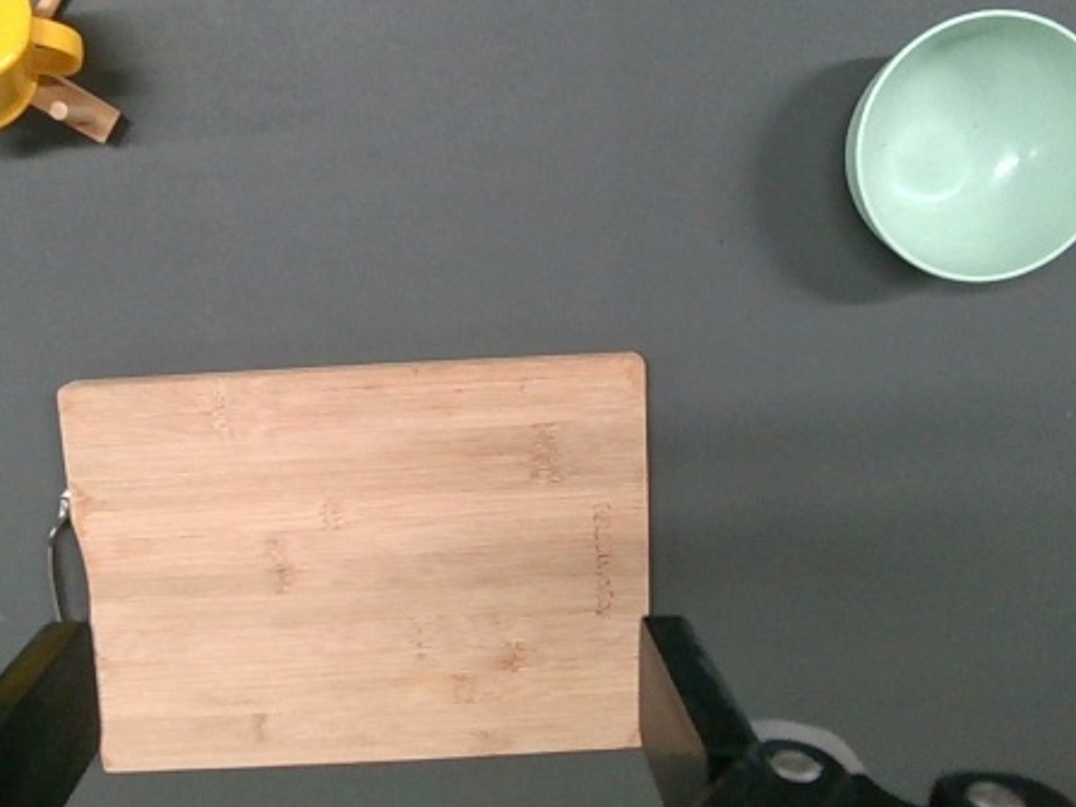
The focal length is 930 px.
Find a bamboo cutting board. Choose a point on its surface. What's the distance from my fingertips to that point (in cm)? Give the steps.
Where the fingertips would meet: pixel (371, 679), depth ≈ 16.4 cm
Bamboo cutting board: pixel (366, 563), depth ≈ 54.0 cm
Ahead = object depth - fingertip depth = 54.0 - 16.4 = 37.6 cm
Right of the fingertips ≈ -2.7 cm
Down from the fingertips ≈ 7.5 cm
Distance = √(ahead² + right² + down²) = √(37.6² + (-2.7)² + 7.5²) = 38.4 cm
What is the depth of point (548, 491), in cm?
53.3
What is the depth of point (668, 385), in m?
0.54
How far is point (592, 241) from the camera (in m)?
0.52
